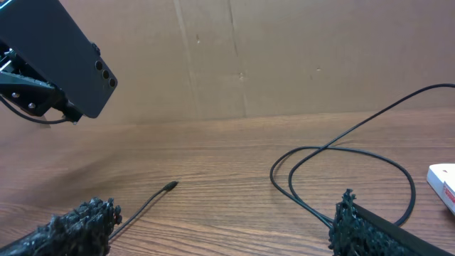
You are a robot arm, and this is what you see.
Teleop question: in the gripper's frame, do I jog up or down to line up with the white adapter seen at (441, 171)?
The gripper should go down.
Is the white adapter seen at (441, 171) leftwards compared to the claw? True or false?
False
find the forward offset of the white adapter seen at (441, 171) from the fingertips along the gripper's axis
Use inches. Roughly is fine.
Estimated 7 inches.
